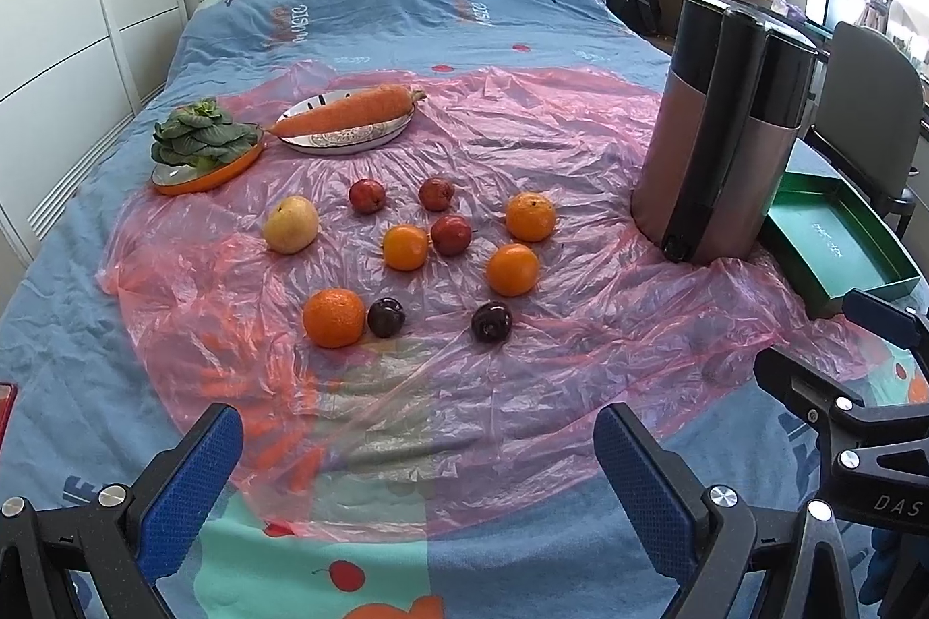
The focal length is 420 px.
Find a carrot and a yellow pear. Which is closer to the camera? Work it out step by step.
Carrot: at (381, 103), depth ≈ 50.0 cm
Yellow pear: at (291, 225), depth ≈ 34.5 cm
Depths: 34.5 < 50.0
Closer: yellow pear
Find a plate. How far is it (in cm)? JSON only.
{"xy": [354, 140], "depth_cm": 49.6}
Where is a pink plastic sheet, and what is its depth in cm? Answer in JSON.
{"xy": [418, 432], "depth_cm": 23.9}
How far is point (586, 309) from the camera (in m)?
0.29
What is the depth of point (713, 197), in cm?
23.4
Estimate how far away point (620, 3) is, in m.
1.30
